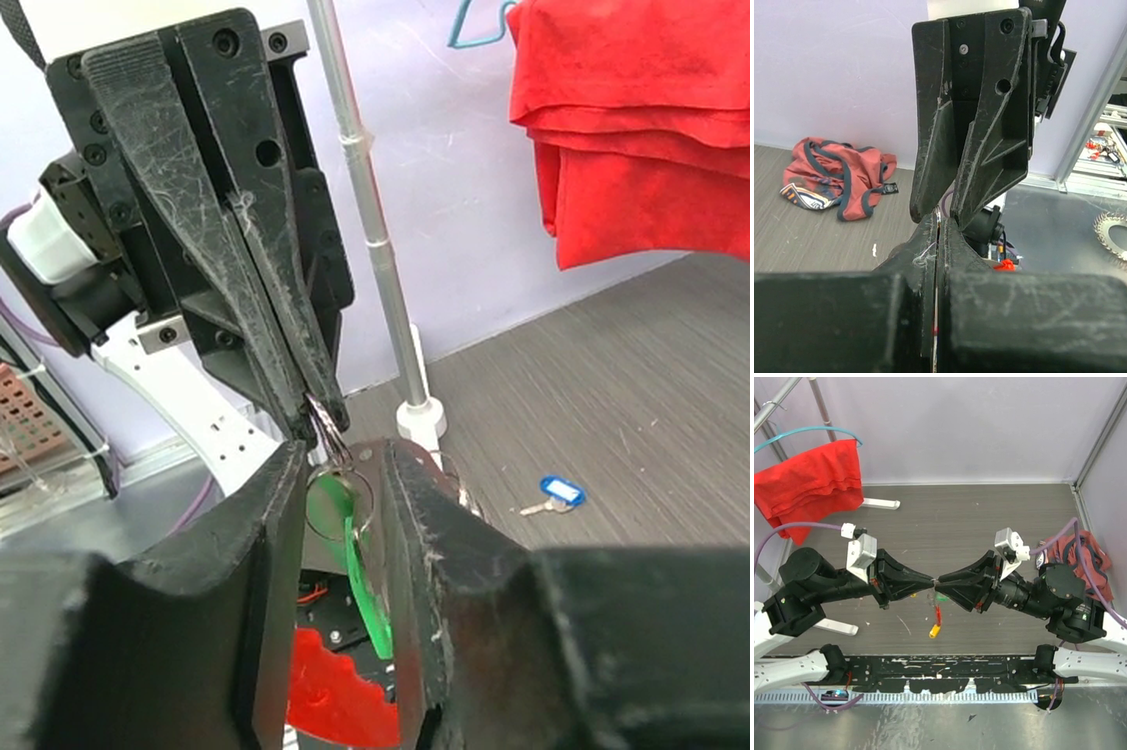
For the green-tagged key at x=340, y=508 versus the blue-tagged key at x=555, y=496, closer to the camera is the green-tagged key.
The camera depth at pixel x=681, y=97 is 52 cm.
Looking through the camera, the large red cloth at x=704, y=126 is about 52 cm away.
